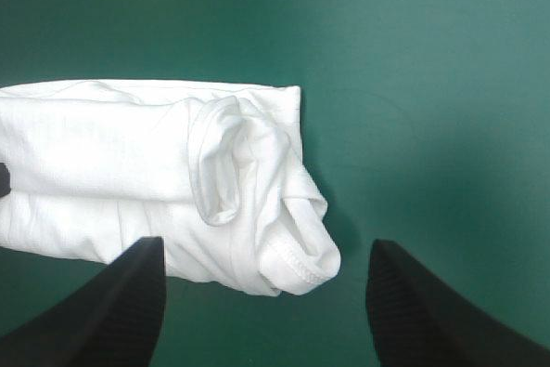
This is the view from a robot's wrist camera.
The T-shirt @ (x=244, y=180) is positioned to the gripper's left.
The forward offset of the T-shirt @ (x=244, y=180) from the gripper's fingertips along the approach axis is 11.7 cm.
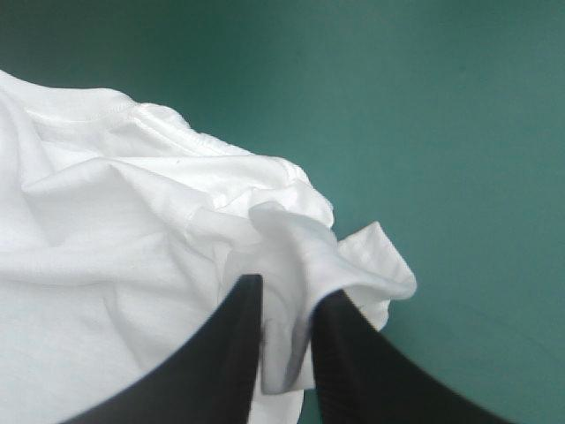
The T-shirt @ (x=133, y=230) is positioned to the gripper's left.
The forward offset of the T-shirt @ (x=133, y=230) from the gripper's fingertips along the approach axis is 10.4 cm.
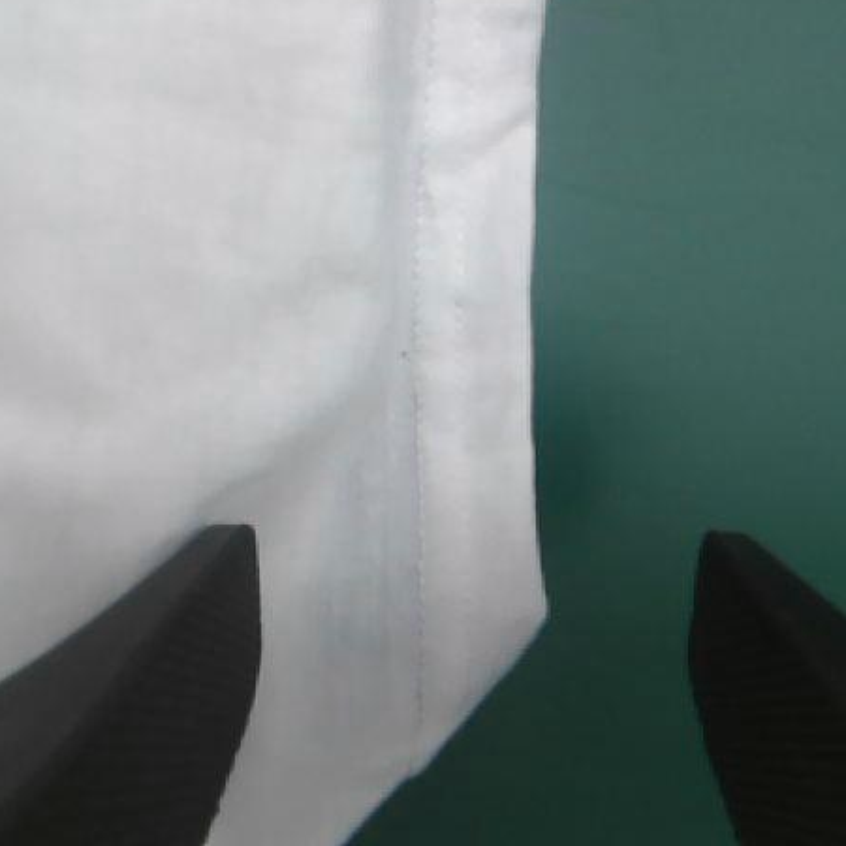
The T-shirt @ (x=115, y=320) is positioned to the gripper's left.
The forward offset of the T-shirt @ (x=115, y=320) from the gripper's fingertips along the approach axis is 1.0 cm.
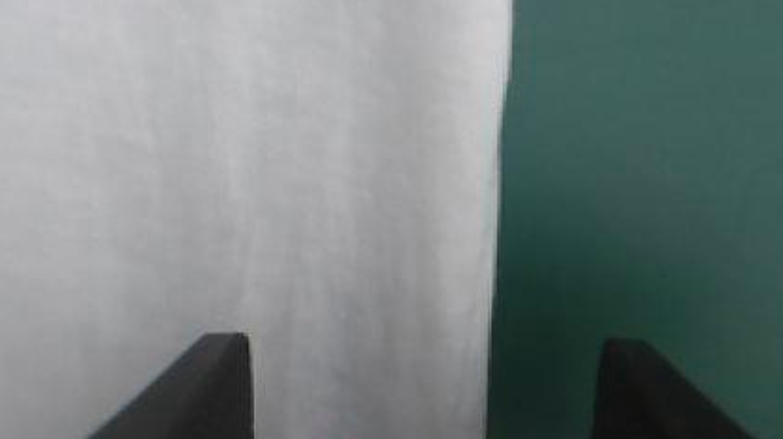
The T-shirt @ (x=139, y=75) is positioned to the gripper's left.
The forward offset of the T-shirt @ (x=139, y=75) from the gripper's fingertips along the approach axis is 3.1 cm.
